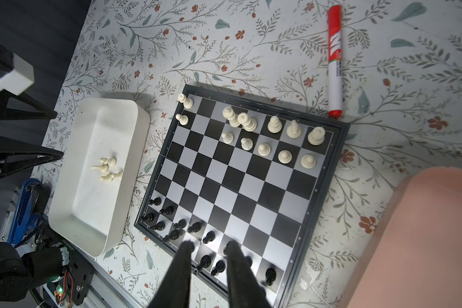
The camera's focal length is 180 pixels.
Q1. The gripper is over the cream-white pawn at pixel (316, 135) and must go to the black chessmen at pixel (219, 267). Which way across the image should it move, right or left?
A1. left

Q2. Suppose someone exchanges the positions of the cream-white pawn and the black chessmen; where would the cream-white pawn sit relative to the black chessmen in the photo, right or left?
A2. left

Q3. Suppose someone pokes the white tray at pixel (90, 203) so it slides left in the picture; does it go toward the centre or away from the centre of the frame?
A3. away from the centre

